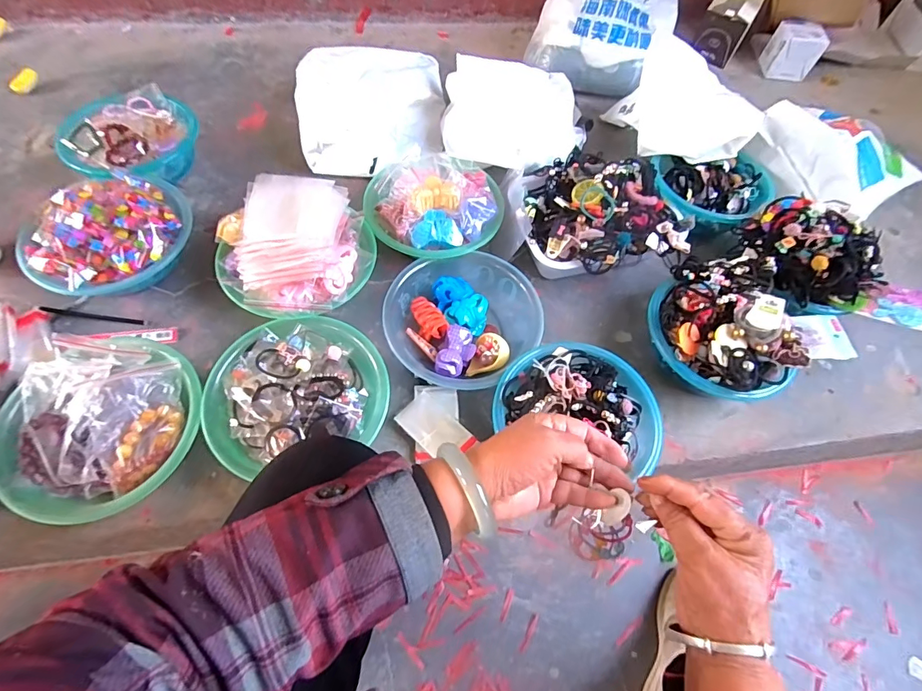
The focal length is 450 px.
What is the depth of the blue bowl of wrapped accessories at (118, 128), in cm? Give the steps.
Opposite edges: (54, 136), (198, 136)
Physical size ≈ 26.2 cm
Size in pixels = 198 - 54 = 144 px
Depth = focal length * physical size / size in pixels = 450 * 26.2 / 144 = 81.9 cm
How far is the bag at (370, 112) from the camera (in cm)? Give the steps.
Opposite edges: (295, 107), (445, 107)
Physical size ≈ 30.1 cm
Size in pixels = 445 - 295 = 150 px
Depth = focal length * physical size / size in pixels = 450 * 30.1 / 150 = 90.3 cm
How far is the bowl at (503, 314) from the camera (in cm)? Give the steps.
Opposite edges: (381, 320), (544, 320)
Physical size ≈ 25.9 cm
Size in pixels = 544 - 381 = 163 px
Depth = focal length * physical size / size in pixels = 450 * 25.9 / 163 = 71.5 cm
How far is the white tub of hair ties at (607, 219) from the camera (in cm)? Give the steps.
Opposite edges: (527, 219), (690, 219)
Physical size ≈ 28.4 cm
Size in pixels = 690 - 527 = 163 px
Depth = focal length * physical size / size in pixels = 450 * 28.4 / 163 = 78.4 cm
